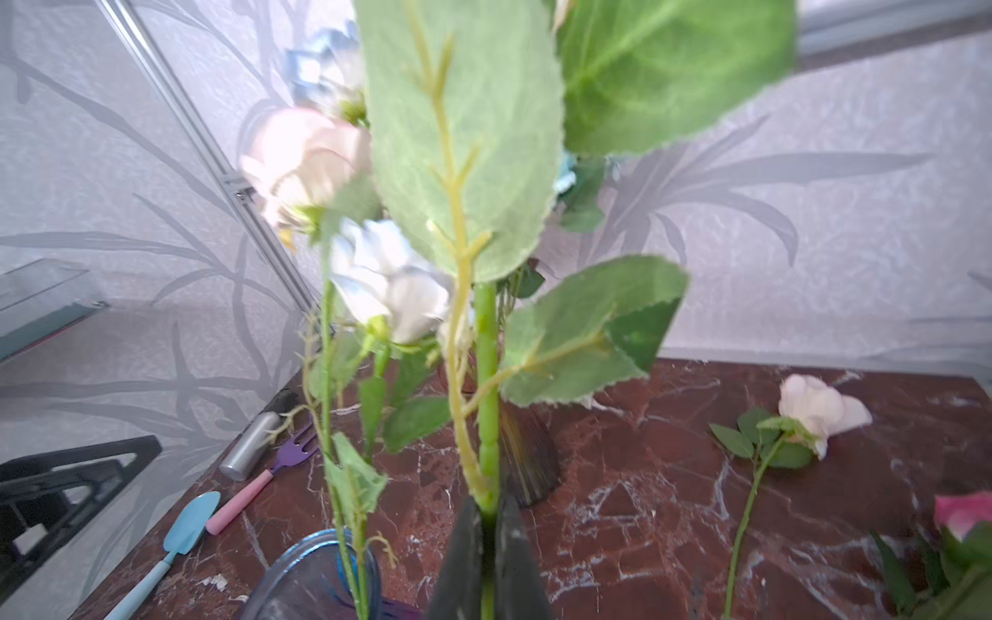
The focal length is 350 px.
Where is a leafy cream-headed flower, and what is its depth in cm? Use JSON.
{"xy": [387, 282], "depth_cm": 16.8}
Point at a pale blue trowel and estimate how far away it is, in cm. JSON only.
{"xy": [187, 528], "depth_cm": 55.1}
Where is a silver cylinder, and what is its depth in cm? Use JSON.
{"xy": [252, 444], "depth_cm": 63.0}
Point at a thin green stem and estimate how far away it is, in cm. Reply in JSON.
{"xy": [745, 517], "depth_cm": 37.3}
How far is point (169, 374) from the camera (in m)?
0.67
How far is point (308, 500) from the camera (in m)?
0.55
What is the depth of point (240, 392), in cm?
77.9
